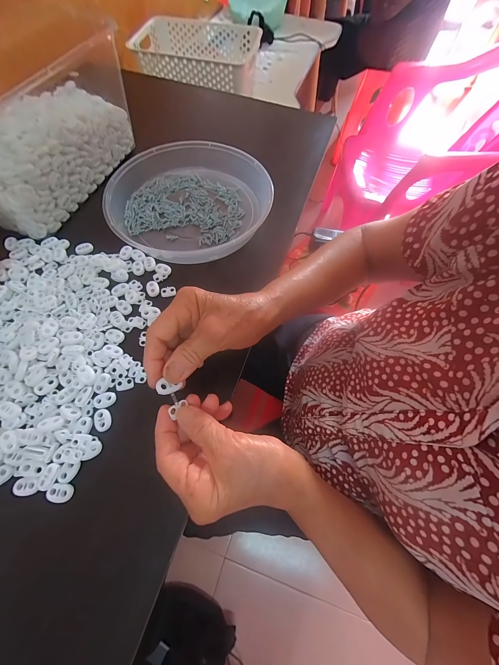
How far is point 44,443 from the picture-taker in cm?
24.4

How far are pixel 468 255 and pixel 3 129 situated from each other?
519 mm

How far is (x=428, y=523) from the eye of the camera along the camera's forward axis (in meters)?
0.183

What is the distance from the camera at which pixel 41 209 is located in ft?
1.099

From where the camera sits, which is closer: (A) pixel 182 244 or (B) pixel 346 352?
(B) pixel 346 352

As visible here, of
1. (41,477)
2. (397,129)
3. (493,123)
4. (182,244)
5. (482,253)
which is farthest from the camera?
(397,129)

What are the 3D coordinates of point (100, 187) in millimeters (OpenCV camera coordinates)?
(-246, -239, 412)

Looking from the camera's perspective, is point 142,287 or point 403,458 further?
point 142,287

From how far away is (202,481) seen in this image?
0.567 ft

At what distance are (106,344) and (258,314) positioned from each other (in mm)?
190

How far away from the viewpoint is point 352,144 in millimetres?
1023

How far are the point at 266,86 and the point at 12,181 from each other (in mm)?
866

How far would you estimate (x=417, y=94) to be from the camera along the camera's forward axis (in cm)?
104.5

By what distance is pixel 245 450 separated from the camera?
0.181 meters

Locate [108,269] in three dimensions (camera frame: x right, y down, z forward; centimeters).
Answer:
(-18.3, -8.2, 32.6)

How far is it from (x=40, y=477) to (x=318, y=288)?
0.329m

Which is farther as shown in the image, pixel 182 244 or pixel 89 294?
pixel 182 244

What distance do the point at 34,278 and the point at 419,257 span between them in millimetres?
445

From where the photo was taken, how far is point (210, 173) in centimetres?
42.8

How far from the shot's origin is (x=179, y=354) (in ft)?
0.703

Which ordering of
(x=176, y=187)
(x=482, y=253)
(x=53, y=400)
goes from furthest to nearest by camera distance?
(x=176, y=187) → (x=53, y=400) → (x=482, y=253)

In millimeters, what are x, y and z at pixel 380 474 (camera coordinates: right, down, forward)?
(118, 128, 225)

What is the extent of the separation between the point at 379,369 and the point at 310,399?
0.125 metres
